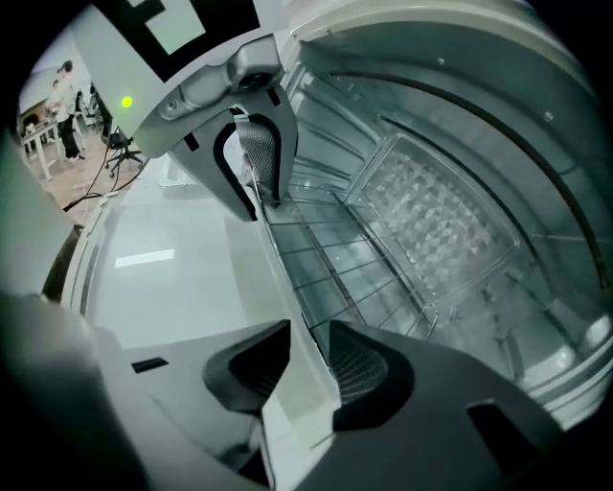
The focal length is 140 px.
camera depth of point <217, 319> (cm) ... 11
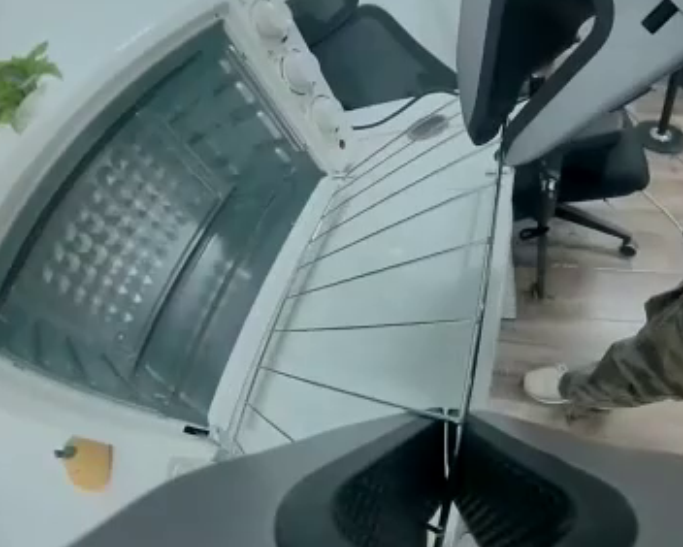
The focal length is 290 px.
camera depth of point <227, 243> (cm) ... 44
